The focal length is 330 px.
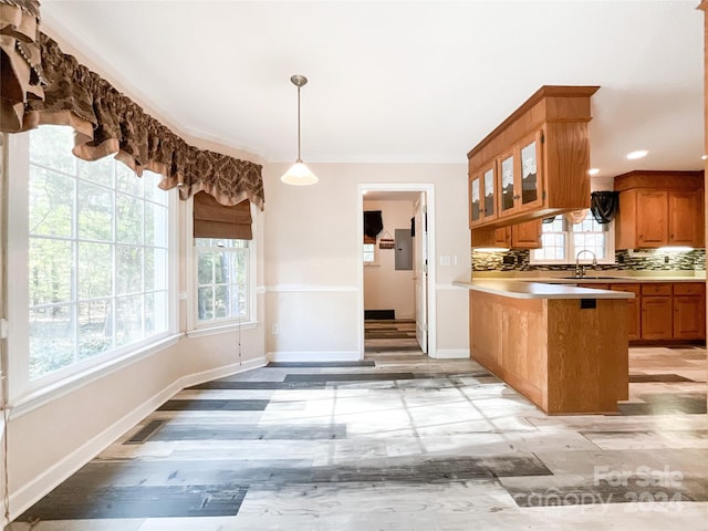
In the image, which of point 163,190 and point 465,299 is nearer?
point 163,190

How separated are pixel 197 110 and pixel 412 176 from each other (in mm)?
2335

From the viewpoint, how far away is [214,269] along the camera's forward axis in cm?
336

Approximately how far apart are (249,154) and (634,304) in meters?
5.25

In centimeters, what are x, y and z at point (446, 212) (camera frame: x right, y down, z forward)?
(111, -63, 400)

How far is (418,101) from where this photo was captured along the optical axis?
2584 mm

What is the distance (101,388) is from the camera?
207 cm

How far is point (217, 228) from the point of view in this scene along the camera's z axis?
3271 mm

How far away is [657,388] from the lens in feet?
9.75

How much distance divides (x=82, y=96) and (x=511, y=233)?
4500 mm

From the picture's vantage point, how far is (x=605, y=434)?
218 centimetres

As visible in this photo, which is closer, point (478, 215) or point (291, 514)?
point (291, 514)

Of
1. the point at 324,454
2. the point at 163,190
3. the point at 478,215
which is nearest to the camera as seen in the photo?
the point at 324,454

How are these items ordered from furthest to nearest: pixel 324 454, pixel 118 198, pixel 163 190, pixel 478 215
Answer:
pixel 478 215 → pixel 163 190 → pixel 118 198 → pixel 324 454

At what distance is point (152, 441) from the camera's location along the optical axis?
2.12 m

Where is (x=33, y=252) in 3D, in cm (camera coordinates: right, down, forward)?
(-162, -6, 169)

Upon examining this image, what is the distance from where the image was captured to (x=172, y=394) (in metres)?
2.87

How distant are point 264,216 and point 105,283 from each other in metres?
1.90

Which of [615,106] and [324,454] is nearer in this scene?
[324,454]

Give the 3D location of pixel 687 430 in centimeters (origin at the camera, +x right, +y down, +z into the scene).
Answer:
(223, 110, 223)

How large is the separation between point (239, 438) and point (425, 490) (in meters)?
1.20

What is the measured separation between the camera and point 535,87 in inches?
94.7

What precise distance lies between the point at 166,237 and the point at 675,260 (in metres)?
6.81
